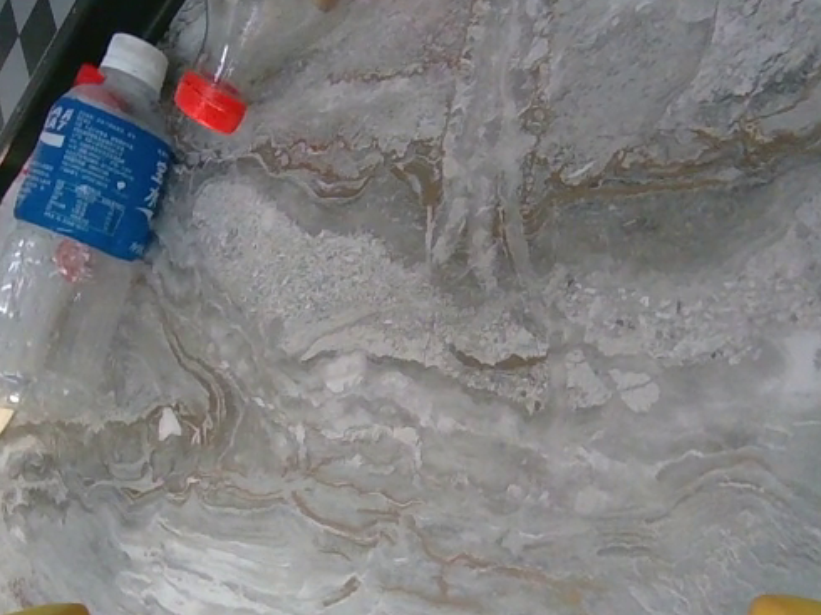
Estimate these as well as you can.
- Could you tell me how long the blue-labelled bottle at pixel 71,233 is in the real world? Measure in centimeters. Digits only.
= 21.0
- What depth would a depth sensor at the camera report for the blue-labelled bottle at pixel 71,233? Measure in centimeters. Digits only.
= 33.6
